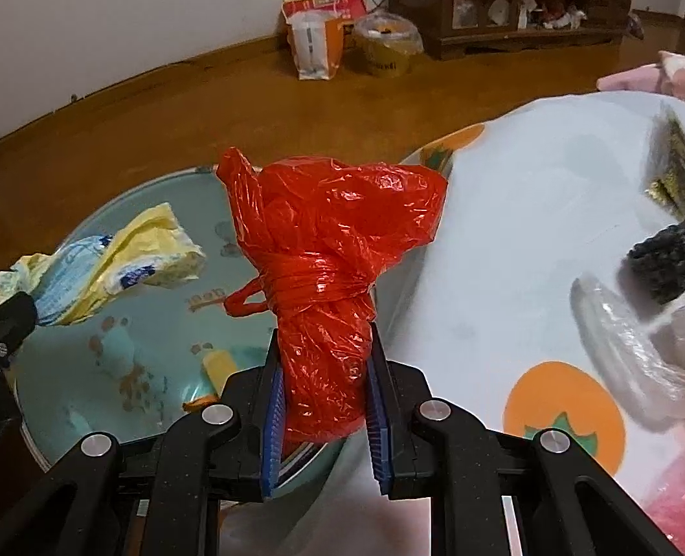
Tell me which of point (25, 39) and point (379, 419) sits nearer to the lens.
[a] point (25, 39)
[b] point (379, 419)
[b]
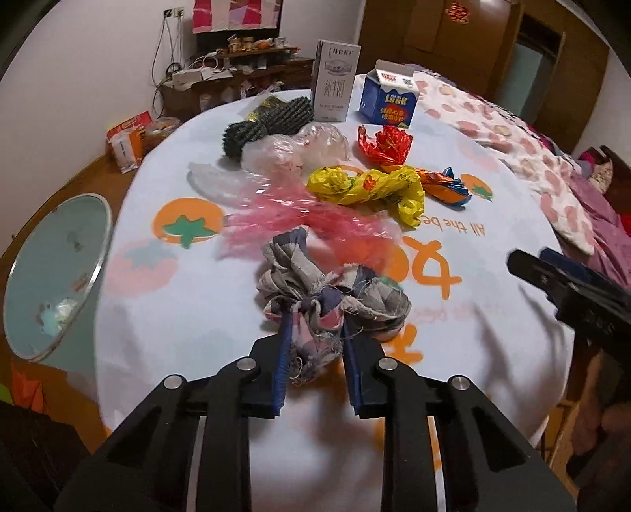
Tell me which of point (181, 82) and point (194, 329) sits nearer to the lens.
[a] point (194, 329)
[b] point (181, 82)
[a]
